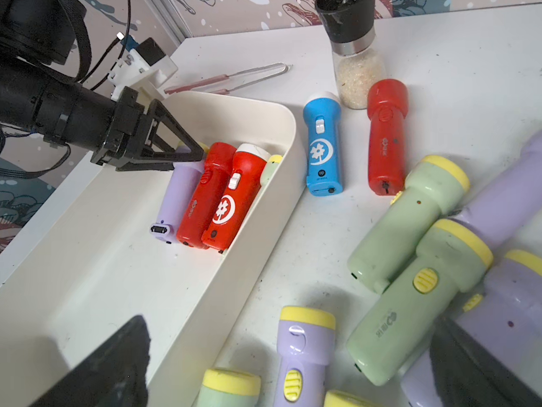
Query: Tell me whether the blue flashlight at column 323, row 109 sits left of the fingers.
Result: No.
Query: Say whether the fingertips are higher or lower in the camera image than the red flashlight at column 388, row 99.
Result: Lower.
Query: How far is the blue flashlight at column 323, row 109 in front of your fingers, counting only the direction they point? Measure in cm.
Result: Around 26.7 cm.
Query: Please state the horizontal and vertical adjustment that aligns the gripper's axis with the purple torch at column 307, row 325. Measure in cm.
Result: 1.2 cm to the right, 10.3 cm down.
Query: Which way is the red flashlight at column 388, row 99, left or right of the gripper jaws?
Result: Right.
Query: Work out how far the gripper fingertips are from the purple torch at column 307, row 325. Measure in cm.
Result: Around 12.8 cm.
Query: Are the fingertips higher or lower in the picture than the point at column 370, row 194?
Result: Lower.
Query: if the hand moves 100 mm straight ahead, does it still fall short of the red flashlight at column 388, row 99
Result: Yes.
